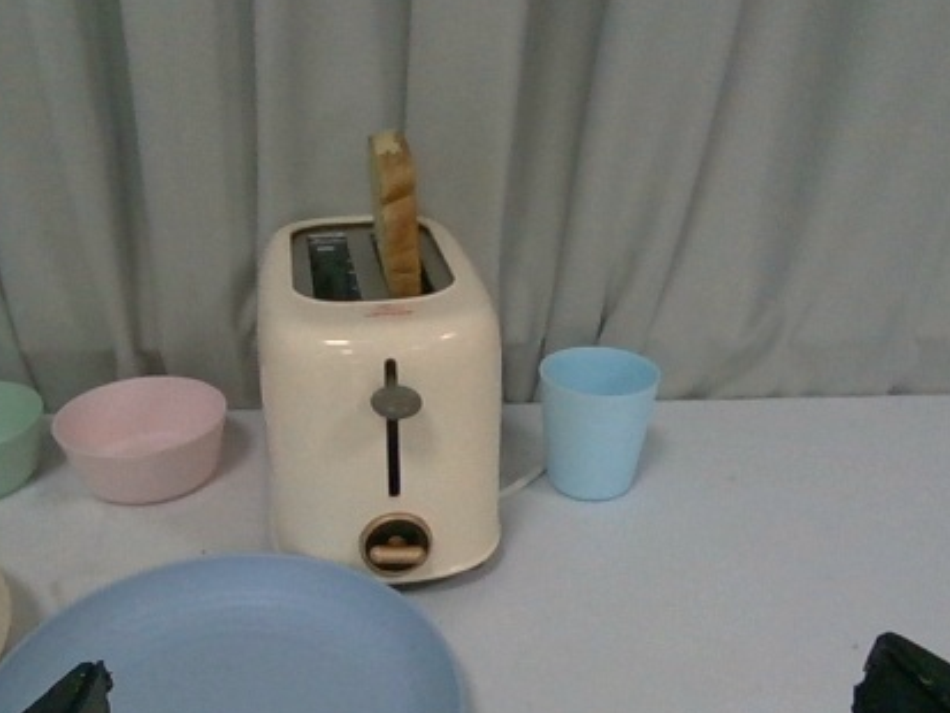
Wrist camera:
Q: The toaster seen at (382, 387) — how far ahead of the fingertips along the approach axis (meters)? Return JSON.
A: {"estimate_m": 0.336}
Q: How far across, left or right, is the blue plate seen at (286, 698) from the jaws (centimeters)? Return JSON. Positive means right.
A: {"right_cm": -5.1}
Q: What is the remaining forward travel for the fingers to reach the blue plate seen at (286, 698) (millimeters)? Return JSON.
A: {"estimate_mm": 255}
